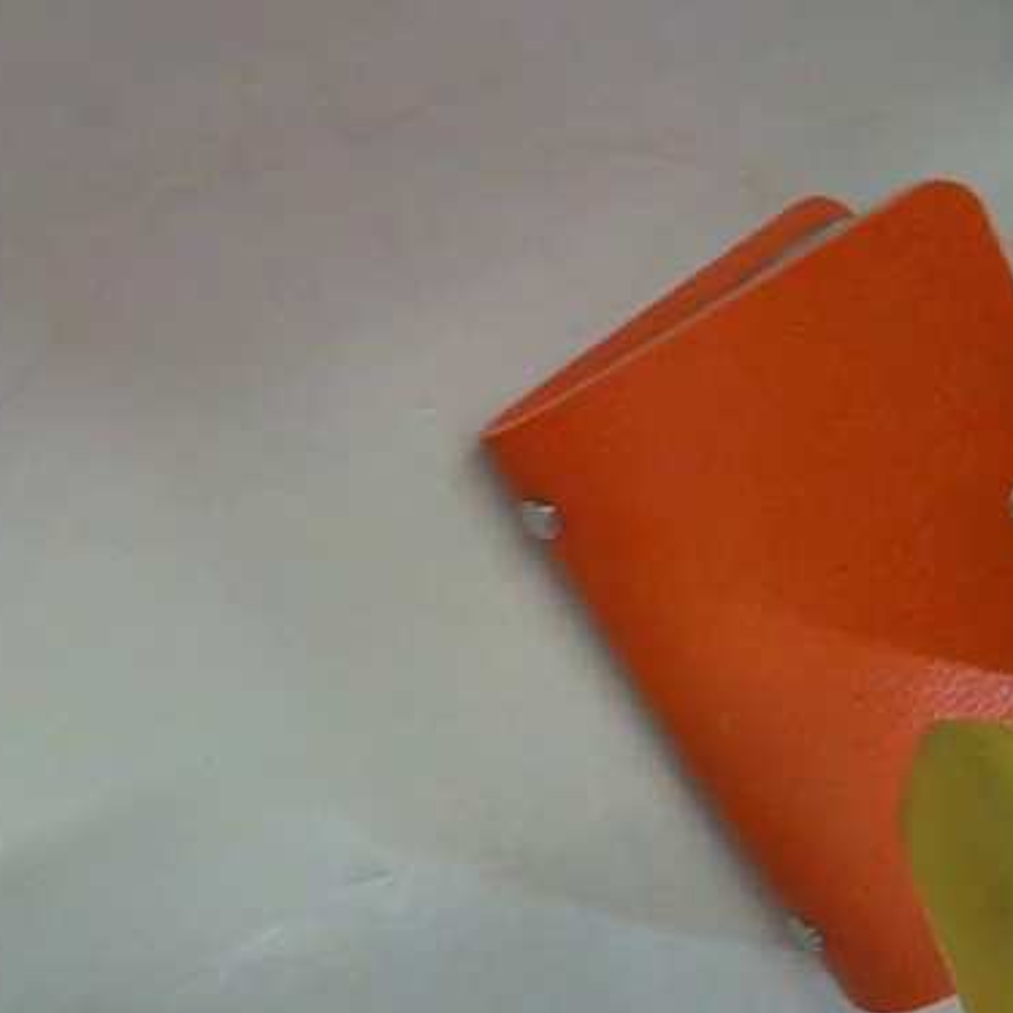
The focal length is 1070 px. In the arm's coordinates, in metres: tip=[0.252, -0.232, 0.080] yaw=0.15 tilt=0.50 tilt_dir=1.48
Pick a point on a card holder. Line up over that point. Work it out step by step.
Card holder: pixel (835, 548)
Where the gripper would land: (312, 640)
Error right in the image ≈ 0.073 m
Error up in the image ≈ 0.013 m
Image right, in the arm's axes = (cos(yaw), sin(yaw)) = (cos(0.15), sin(0.15)) = (0.989, 0.149)
Image up, in the arm's axes = (-sin(yaw), cos(yaw)) = (-0.149, 0.989)
Move = error right × image right + error up × image up = 0.073 × (0.989, 0.149) + 0.013 × (-0.149, 0.989) = (0.070, 0.024) m
New position = tip + move = (0.252, -0.232) + (0.070, 0.024) = (0.322, -0.208) m
Length of the move = √(0.070² + 0.024²) = 0.074 m
Already lined up (within 0.02 m)? 0.074 ≥ 0.02, so no
